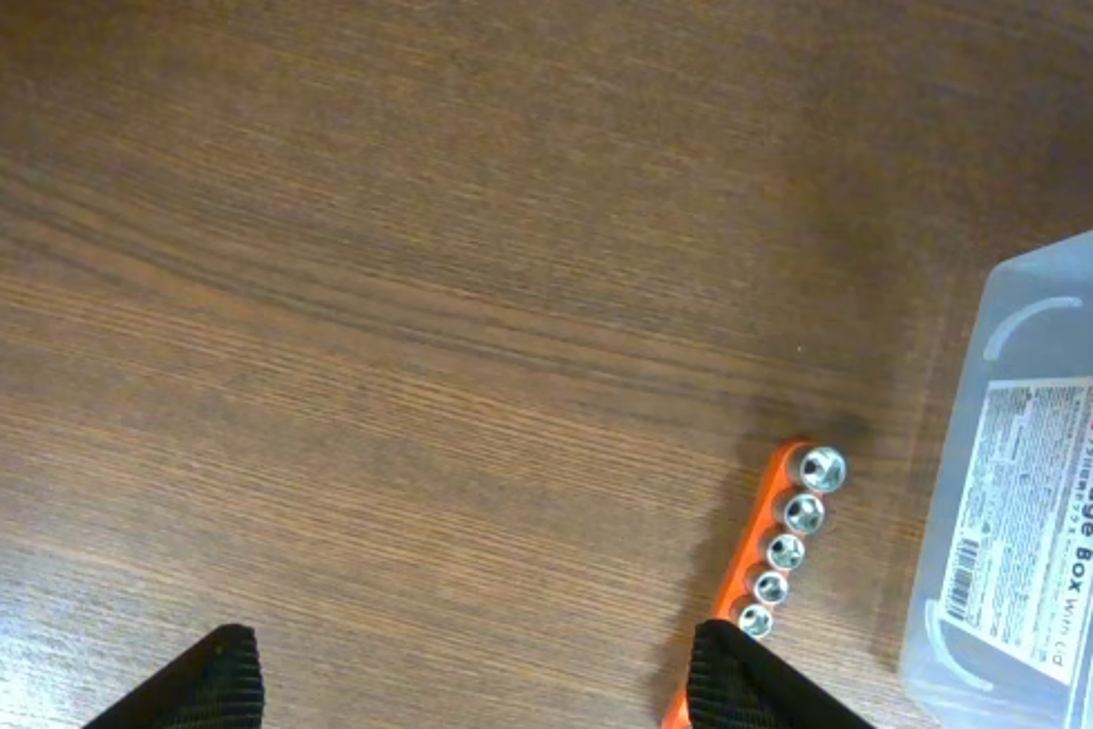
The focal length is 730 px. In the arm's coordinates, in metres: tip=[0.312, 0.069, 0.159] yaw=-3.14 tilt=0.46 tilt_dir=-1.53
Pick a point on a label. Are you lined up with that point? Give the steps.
Label: pixel (1047, 457)
Spot straight below the gripper: (484, 499)
Offset right in the image ~ 0.177 m
Offset up in the image ~ 0.021 m
Image right, in the arm's axes = (cos(yaw), sin(yaw)) = (cos(-3.14), sin(-3.14)) = (-1.000, -0.002)
Image up, in the arm's axes = (-sin(yaw), cos(yaw)) = (0.002, -1.000)
Move = offset right * image right + offset up * image up = 0.177 * (-1.000, -0.002) + 0.021 * (0.002, -1.000) = (-0.177, -0.021) m
Goal = tip + move = (0.312, 0.069) + (-0.177, -0.021) = (0.135, 0.048) m
Distance to move = sqrt((-0.177)**2 + (-0.021)**2) = 0.178 m
Lined up (within 0.02 m)? 0.178 >= 0.02, so no
